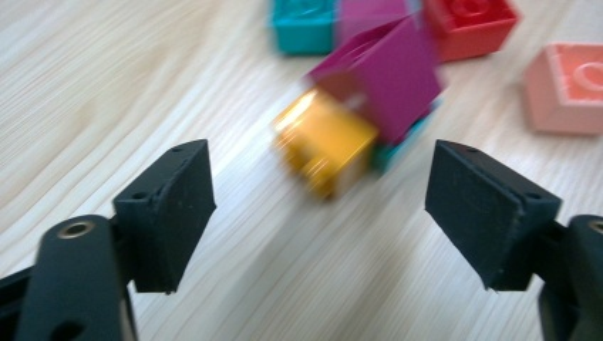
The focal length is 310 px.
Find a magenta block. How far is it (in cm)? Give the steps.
Position in the image: (376, 74)
Endpoints: (352, 110), (422, 33)
Size in the image = sqrt((422 - 352)^2 + (110 - 33)^2) = 104 px
True size: about 3.5 cm
Depth = focal length * true size / size in the image = 310 * 3.5 / 104 = 10.4 cm
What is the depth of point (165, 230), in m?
0.072
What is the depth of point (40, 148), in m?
0.154
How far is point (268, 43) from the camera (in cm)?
17.3
